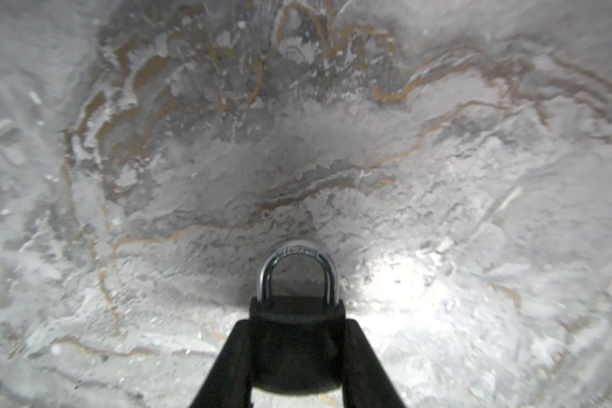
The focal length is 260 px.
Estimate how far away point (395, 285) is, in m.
0.101
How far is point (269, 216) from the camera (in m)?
0.096
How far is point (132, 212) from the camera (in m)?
0.097
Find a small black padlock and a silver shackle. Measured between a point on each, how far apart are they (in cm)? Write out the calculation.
Small black padlock: at (296, 325), depth: about 8.4 cm
Silver shackle: at (293, 247), depth: about 9.3 cm
Difference in the image plane: about 2.1 cm
Depth difference = 9.3 - 8.4 = 0.9 cm
Total distance = sqrt(difference in the image plane^2 + depth difference^2) = sqrt(2.1^2 + 0.9^2) = 2.3 cm
